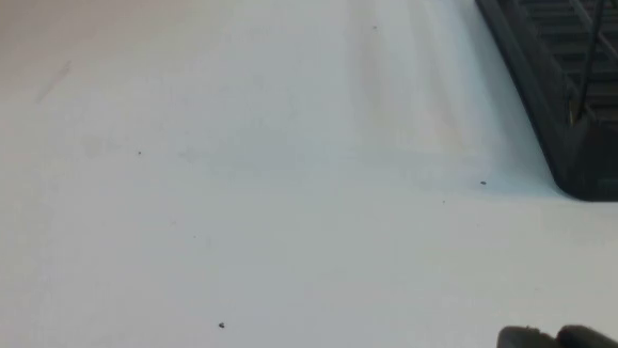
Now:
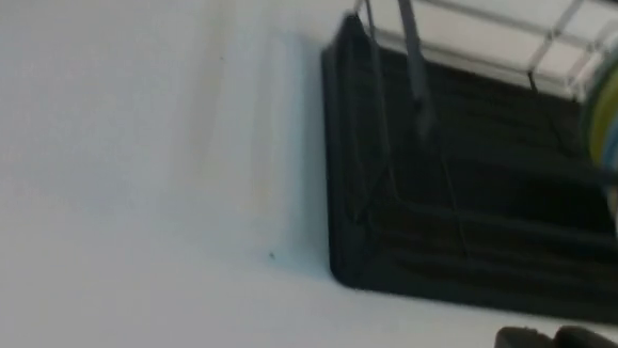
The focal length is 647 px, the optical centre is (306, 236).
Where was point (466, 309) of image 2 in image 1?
out of view
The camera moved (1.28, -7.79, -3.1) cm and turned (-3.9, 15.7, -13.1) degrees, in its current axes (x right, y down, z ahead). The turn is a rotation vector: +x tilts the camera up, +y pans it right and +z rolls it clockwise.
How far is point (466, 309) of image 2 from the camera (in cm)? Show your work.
Same point in image 1: out of view, so can't triangulate
Depth by eye: about 40.4 cm
